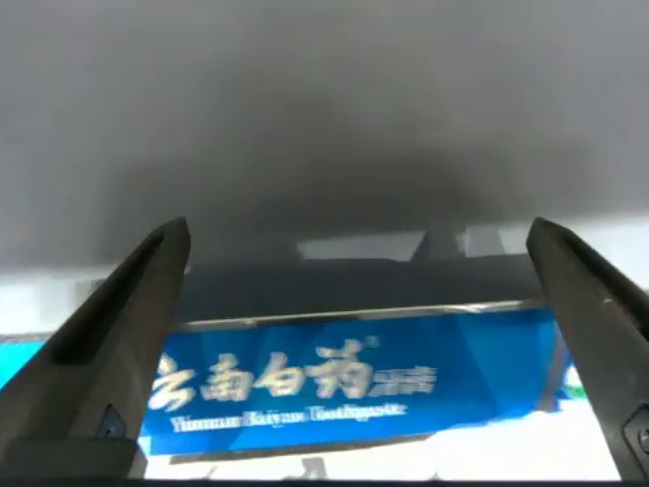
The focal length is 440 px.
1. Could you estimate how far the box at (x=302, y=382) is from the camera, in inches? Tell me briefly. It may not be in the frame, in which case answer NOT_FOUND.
Roughly 5 inches from the viewpoint.
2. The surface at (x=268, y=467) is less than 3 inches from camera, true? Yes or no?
no
